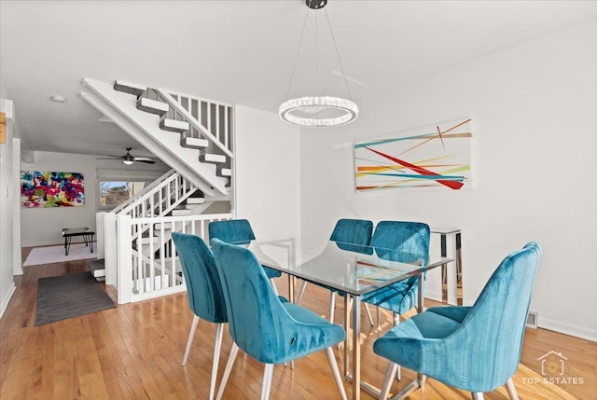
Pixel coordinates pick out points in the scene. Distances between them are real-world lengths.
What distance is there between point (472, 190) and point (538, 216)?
1.83 ft

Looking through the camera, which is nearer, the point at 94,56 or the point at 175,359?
the point at 175,359

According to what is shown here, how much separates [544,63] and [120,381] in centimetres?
383

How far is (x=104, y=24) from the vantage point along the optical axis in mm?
2225

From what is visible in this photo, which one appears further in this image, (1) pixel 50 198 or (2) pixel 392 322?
(1) pixel 50 198

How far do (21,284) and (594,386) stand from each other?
5753 mm

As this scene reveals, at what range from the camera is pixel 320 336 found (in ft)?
4.44

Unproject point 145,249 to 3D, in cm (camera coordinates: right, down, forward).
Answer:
(-253, 82, 505)

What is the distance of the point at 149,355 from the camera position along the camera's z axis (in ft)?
6.90

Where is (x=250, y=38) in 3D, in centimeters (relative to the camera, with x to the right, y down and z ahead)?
(-39, -130, 245)

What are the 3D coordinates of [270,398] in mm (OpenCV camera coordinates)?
(-156, 1087, 1666)

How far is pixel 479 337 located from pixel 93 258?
6474mm

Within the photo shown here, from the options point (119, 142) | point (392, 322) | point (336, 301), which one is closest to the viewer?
point (392, 322)

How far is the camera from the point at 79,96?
11.9 feet

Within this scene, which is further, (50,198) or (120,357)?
(50,198)

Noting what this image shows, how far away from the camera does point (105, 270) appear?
158 inches

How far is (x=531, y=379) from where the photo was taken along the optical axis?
1789 millimetres

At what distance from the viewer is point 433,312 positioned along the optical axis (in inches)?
63.0

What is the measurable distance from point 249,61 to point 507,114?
2.38 metres

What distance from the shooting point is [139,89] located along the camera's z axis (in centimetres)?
334

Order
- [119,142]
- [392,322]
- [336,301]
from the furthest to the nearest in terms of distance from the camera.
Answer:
1. [119,142]
2. [336,301]
3. [392,322]

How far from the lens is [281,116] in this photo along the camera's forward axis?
2.38 m

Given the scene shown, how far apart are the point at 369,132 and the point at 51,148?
24.0 ft
